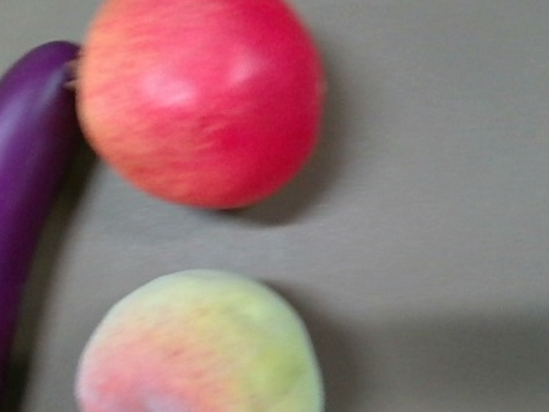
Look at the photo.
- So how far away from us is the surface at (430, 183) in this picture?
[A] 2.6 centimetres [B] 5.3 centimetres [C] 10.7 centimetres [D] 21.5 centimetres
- D
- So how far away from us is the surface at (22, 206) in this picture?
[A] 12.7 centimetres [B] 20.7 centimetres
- B
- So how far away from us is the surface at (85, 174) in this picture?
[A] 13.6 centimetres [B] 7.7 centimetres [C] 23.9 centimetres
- C
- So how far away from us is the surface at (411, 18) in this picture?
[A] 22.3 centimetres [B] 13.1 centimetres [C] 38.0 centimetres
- A
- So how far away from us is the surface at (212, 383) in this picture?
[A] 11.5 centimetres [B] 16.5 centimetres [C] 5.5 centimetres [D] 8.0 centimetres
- B
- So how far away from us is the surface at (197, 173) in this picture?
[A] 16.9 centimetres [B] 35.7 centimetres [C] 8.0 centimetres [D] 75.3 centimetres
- A
